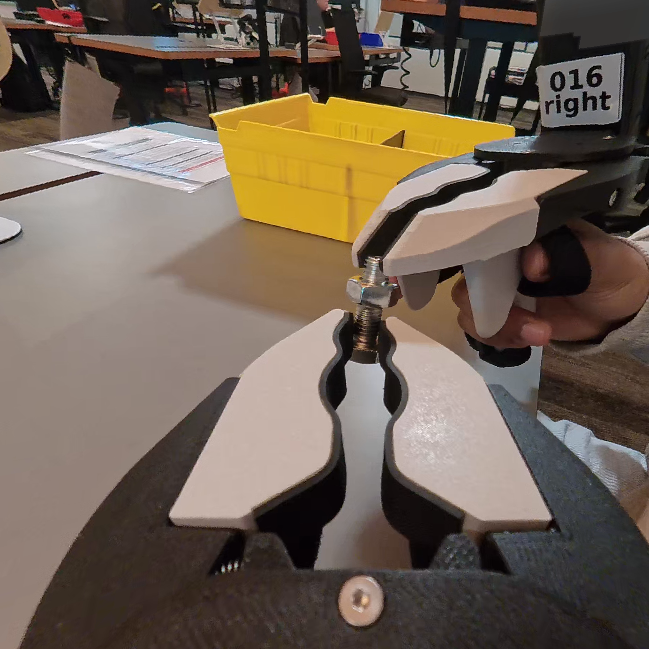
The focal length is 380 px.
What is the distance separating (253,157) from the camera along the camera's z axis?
1.282ft

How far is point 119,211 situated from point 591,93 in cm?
45.6

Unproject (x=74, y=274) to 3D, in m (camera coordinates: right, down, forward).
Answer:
(-0.207, -0.040, 0.353)

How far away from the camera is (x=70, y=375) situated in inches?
10.07

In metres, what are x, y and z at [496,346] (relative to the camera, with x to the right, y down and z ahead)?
(0.102, 0.013, 0.209)

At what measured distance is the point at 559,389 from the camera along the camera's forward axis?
1197 mm

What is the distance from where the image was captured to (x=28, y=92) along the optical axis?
13.077ft

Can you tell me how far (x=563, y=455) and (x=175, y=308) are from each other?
297 mm

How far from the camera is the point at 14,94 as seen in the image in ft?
13.03

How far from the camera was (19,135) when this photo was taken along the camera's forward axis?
11.118 ft

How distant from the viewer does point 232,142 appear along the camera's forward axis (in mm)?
390

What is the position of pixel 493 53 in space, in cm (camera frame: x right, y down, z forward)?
(175.5, -275.1, 382.4)

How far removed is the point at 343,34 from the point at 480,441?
12.635 ft

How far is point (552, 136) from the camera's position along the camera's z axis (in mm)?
190

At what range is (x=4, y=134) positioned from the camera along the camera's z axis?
11.054 feet

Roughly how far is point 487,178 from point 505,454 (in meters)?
0.13

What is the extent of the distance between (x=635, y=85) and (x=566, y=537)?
8.06 inches

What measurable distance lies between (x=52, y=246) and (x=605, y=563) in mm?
460
